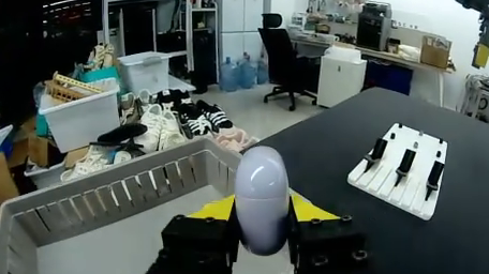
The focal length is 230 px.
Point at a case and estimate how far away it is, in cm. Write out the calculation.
Location: (261, 189)
Edges: (235, 200), (290, 200)
Span in the image = 290 − 235 = 55 px
Physical span ≈ 2.4 cm
Depth = focal length × physical span / span in the image = 230 × 2.4 / 55 = 10.0 cm
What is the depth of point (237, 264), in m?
0.21
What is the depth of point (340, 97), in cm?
250.0
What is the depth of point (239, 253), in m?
0.22
